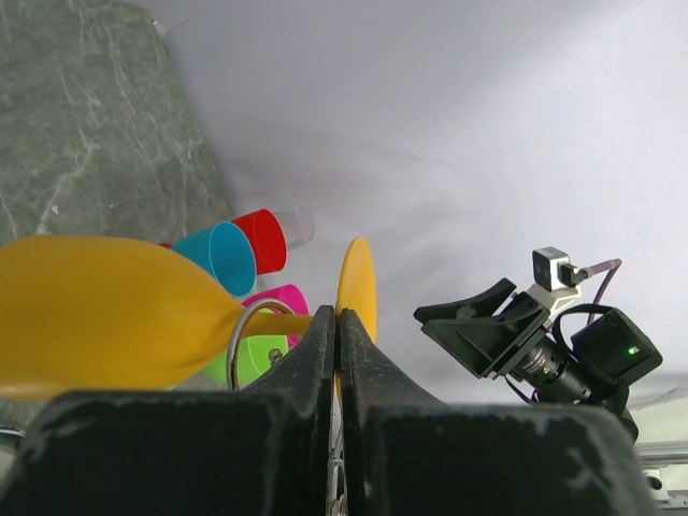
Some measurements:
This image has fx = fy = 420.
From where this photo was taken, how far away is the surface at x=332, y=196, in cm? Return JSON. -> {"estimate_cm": 78.1}
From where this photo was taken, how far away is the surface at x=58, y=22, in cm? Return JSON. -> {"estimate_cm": 51.2}
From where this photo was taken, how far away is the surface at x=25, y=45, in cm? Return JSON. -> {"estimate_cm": 46.3}
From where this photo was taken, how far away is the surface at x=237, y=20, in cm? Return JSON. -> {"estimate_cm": 69.8}
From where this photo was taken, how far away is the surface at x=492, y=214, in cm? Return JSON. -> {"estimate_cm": 73.8}
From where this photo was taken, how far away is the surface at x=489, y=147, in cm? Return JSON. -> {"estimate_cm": 69.6}
